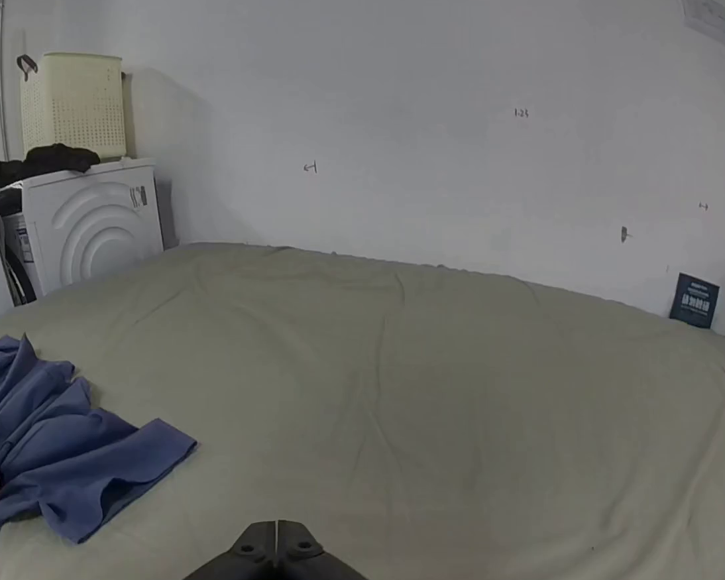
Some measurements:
| camera-to-point <368, 478> distance | 31 centimetres |
| farther of point <311, 364> and point <464, 171> | Point <464, 171> |
| range point <112, 85> to point <431, 223> | 134 centimetres |
| point <464, 171> distance from point <311, 364> | 82 centimetres |
